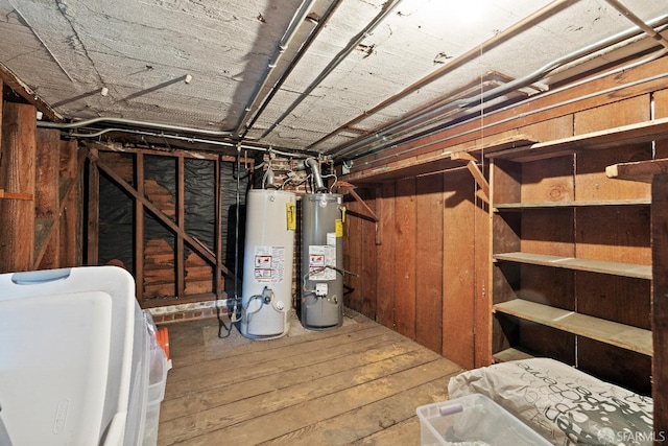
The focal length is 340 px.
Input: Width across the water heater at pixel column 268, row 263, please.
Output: 47 cm
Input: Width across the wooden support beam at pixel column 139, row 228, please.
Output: 9 cm
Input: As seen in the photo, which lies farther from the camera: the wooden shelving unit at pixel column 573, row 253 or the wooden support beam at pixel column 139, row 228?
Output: The wooden support beam
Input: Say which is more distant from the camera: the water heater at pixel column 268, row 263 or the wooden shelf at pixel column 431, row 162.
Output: The water heater
